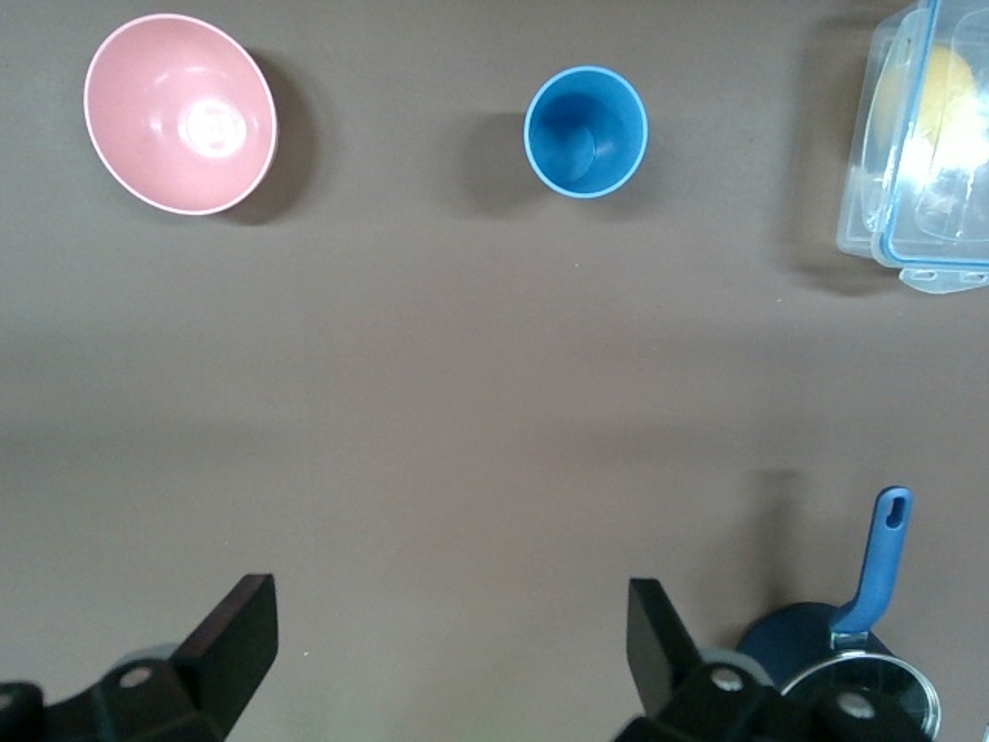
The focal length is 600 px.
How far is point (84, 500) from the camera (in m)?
0.56
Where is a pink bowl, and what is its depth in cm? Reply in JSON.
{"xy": [180, 107], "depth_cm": 46.5}
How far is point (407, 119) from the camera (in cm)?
49.0
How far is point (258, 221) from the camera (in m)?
0.51
